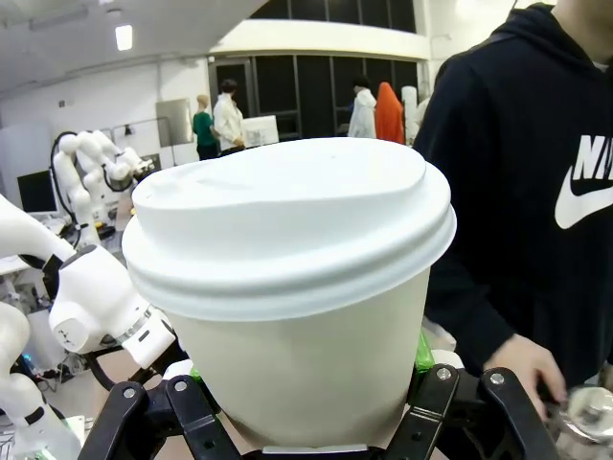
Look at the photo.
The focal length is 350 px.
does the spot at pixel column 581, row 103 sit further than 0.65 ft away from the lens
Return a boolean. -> true
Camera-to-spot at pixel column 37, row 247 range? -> 1.5 ft
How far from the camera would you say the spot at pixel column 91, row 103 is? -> 16.3 ft
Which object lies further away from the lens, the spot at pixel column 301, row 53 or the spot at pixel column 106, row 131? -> the spot at pixel column 301, row 53
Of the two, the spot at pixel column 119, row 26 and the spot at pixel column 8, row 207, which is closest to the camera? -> the spot at pixel column 8, row 207
